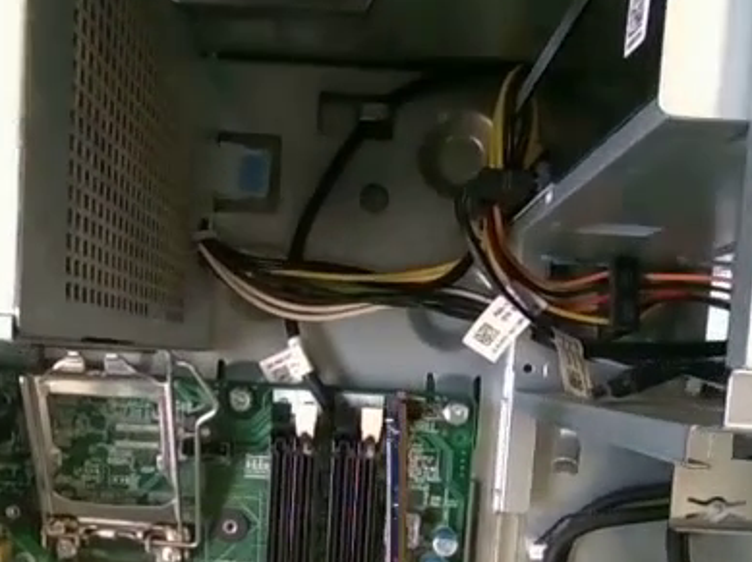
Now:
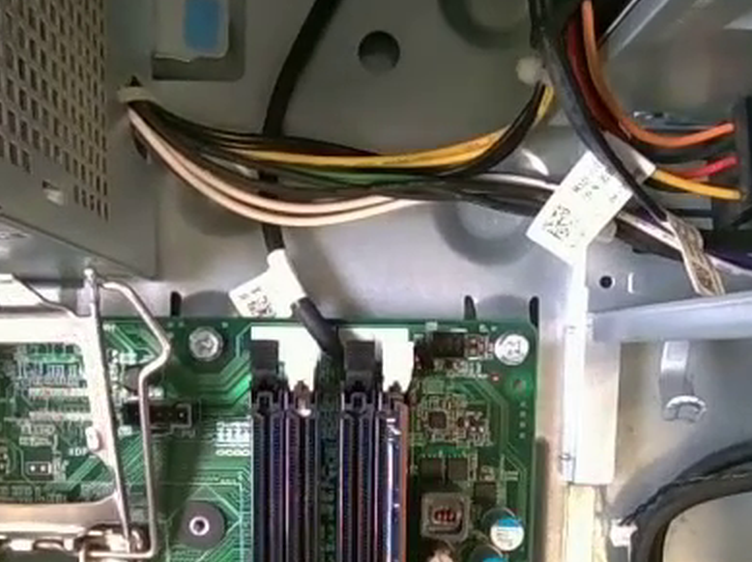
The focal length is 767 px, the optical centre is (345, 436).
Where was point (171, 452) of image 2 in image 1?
[212, 474]
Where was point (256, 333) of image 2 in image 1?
[276, 394]
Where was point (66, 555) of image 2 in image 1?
[136, 542]
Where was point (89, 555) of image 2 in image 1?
[152, 543]
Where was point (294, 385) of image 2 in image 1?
[301, 433]
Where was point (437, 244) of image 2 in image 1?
[409, 333]
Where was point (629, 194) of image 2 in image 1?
[528, 321]
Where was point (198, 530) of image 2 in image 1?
[228, 529]
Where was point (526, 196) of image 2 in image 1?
[468, 306]
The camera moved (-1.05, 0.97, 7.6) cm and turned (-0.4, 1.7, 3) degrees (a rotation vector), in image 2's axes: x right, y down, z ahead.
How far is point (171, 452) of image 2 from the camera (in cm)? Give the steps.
In image 1: (212, 474)
Lens distortion: small
Corrected for the turn = (212, 474) rotated by (0.4, -1.7, -3) degrees = (191, 476)
Disparity in y = 476 - 452 = 24 px
Pixels from centre = 476 - 436 = 40 px
Depth = (focal length × move down - pixels from centre × move ahead) / disparity = (767 × 0.97 - 40 × 7.6) / 24 = (743.99 - 304) / 24 = 439.99 / 24 = 18.3 cm
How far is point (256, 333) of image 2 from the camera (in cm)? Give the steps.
In image 1: (276, 394)
Lens distortion: small
Corrected for the turn = (276, 394) rotated by (0.4, -1.7, -3) degrees = (251, 393)
Disparity in y = 393 - 333 = 60 px
Pixels from centre = 393 - 436 = -43 px
Depth = (focal length × move down - pixels from centre × move ahead) / disparity = (767 × 0.97 - (-43) × 7.6) / 60 = (743.99 - (-326.8)) / 60 = 1070.79 / 60 = 17.8 cm
